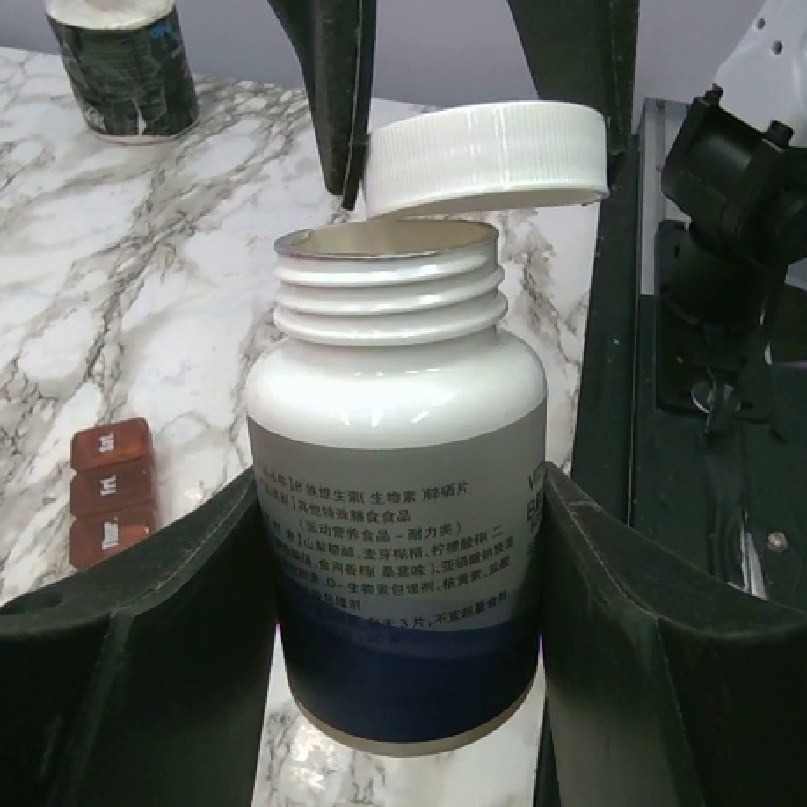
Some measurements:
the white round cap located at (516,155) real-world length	4 centimetres.
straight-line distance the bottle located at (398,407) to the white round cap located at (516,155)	4 centimetres.
